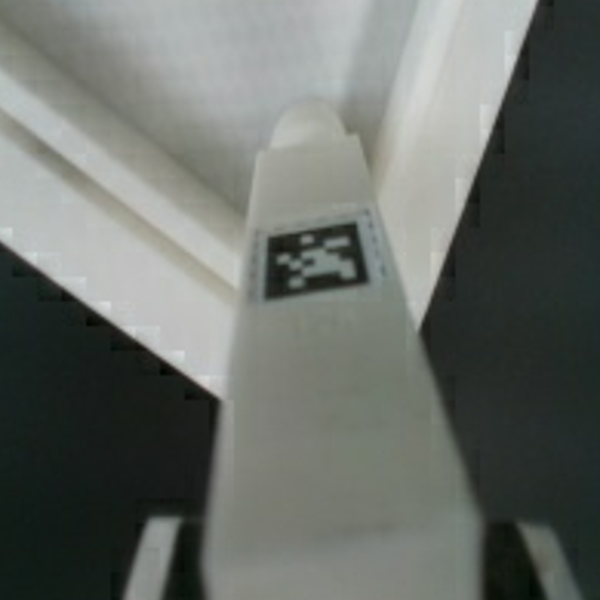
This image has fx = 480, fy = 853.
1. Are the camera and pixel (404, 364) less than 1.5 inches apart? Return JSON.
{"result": false}
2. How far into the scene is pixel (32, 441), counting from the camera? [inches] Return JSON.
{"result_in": 8.4}
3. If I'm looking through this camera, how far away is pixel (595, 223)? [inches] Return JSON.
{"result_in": 7.7}
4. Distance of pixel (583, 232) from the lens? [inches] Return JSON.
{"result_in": 7.7}
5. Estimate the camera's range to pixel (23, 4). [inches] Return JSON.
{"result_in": 6.8}
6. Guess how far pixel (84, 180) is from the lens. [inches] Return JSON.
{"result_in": 6.5}
